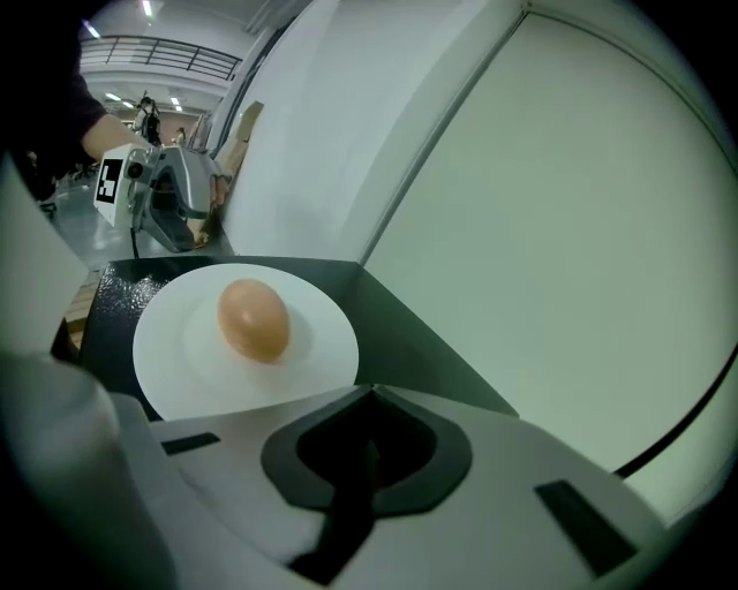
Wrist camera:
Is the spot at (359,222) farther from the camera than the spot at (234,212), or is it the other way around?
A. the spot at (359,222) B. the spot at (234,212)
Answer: B. the spot at (234,212)
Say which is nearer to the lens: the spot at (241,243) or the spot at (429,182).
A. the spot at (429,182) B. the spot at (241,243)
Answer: A. the spot at (429,182)
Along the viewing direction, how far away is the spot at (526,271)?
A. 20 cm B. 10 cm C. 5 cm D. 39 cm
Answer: D. 39 cm
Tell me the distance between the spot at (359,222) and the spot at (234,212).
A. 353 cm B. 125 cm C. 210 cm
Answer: B. 125 cm
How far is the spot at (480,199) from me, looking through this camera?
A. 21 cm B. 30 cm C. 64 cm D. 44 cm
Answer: D. 44 cm
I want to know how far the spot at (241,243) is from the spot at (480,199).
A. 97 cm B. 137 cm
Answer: B. 137 cm
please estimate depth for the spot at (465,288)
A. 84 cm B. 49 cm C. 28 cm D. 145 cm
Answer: B. 49 cm
